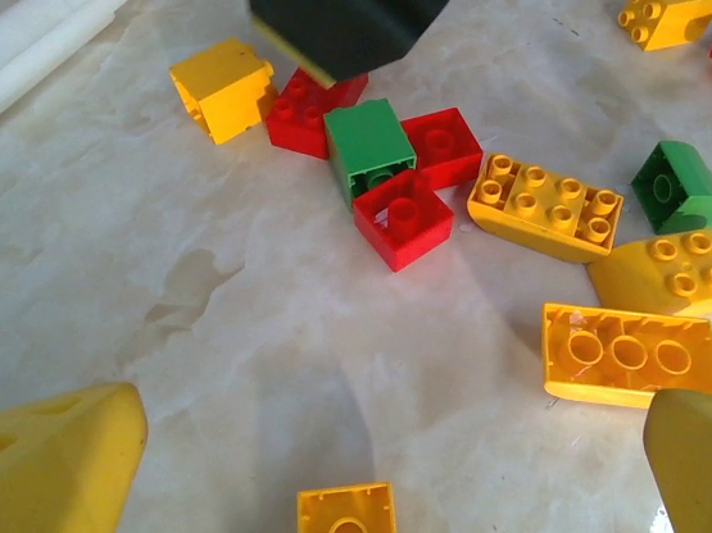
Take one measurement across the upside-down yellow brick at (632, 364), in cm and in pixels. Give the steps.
Actual size ≈ 3.5 cm
Endpoints: (628, 406), (638, 313)
Size in pixels = √((638 − 628)² + (406 − 313)²) = 94 px
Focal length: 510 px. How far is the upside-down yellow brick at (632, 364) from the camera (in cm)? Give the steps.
Distance = focal length × actual size ÷ size in pixels = 510 × 3.5 ÷ 94 = 19.0 cm
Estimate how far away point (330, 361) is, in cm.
20.4
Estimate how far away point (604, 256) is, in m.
0.22
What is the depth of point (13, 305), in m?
0.22
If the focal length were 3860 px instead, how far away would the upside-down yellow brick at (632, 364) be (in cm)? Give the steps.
Distance = focal length × actual size ÷ size in pixels = 3860 × 3.5 ÷ 94 = 143.7 cm
